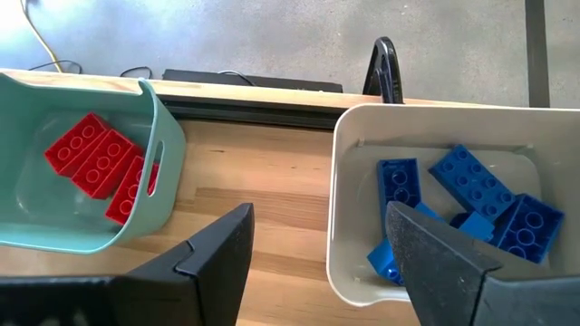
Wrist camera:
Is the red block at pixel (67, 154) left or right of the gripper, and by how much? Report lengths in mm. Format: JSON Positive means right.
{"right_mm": -246}

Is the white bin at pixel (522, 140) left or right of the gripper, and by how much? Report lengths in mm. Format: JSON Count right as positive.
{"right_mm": 185}

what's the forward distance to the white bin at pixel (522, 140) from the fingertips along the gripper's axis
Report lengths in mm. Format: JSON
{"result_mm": 147}

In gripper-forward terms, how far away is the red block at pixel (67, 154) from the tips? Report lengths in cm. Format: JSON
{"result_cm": 18.8}

